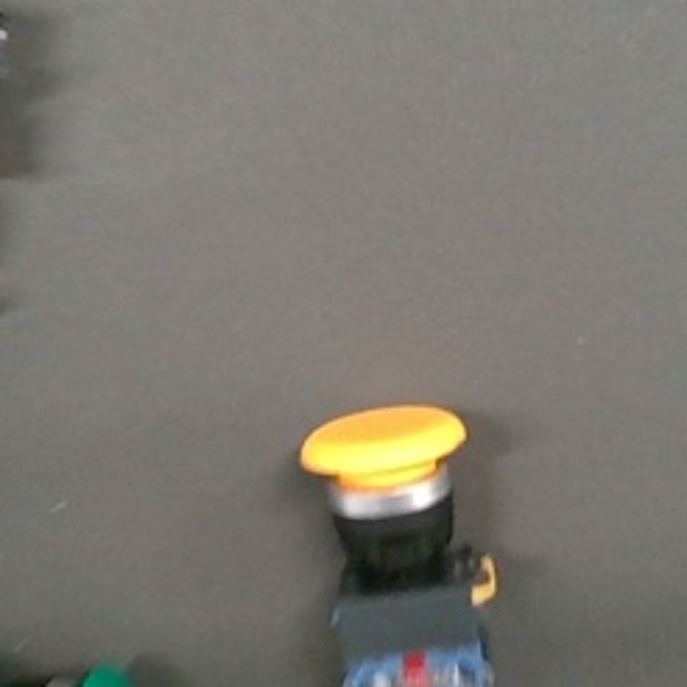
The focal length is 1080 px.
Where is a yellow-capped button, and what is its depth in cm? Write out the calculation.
Pixel: (386, 445)
Opposite edges: (304, 464), (465, 432)
Apparent span = √((465 − 304)² + (464 − 432)²) = 164 px
Actual span ≈ 3.8 cm
Distance from the camera = focal length × actual span ÷ apparent span = 1080 × 3.8 ÷ 164 = 25.0 cm
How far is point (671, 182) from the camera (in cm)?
26.7
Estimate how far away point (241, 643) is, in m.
0.289
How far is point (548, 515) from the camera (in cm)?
28.1
